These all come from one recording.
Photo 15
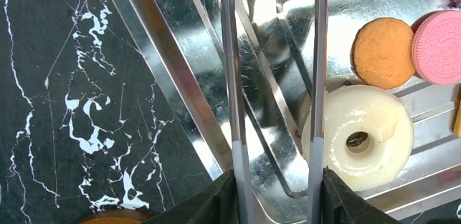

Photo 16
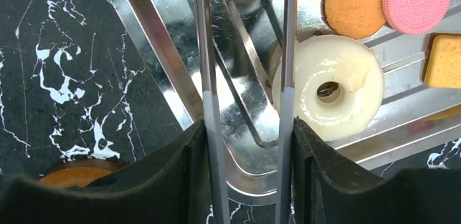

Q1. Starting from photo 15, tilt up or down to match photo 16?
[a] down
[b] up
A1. [a] down

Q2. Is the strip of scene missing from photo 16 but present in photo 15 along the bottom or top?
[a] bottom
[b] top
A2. [b] top

